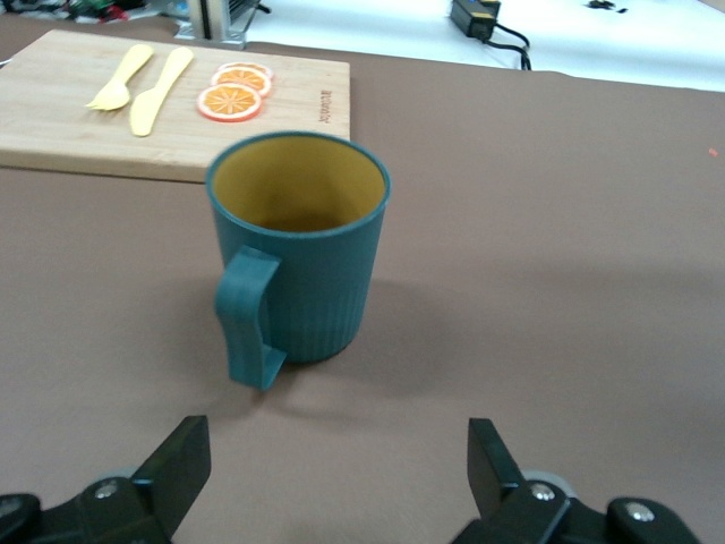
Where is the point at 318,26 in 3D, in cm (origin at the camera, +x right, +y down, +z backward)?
(-7.2, -38.0, -66.2)

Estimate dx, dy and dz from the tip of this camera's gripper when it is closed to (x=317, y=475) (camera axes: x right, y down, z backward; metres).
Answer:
(-0.011, 0.027, -0.033)

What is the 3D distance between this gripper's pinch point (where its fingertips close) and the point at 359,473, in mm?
46

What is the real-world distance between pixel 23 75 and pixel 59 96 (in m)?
0.060

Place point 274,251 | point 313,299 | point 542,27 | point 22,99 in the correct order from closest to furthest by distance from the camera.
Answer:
point 274,251 < point 313,299 < point 22,99 < point 542,27

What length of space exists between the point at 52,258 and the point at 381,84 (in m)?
0.382

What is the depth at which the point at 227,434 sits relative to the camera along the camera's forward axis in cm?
20.6

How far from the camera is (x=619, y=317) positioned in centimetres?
28.8

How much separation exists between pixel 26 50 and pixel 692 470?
63.3 cm

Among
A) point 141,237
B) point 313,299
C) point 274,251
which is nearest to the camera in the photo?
point 274,251

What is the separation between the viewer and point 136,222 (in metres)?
0.301

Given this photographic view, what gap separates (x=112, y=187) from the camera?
1.065 ft

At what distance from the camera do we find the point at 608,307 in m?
0.294

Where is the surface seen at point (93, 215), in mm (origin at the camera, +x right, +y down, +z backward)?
(-188, -42, -300)

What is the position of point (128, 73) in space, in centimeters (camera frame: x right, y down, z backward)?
(-22.2, -19.0, -40.6)

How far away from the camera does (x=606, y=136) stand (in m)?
0.479

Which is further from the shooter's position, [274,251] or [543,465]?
[543,465]

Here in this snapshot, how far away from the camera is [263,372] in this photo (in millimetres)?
197

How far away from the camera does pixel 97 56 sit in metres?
0.443

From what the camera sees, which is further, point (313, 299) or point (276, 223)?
point (276, 223)

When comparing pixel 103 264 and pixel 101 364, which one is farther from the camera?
pixel 103 264

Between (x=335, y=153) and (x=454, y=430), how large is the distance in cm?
15.1

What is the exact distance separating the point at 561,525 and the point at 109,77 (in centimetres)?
49.0

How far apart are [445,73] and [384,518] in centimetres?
52.4

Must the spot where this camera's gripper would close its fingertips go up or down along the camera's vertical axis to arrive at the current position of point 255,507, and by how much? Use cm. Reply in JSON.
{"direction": "down", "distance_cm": 3.6}

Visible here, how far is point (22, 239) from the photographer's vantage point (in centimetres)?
27.8

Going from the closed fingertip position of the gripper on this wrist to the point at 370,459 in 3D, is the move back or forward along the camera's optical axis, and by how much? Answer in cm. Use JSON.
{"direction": "forward", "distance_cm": 4.1}
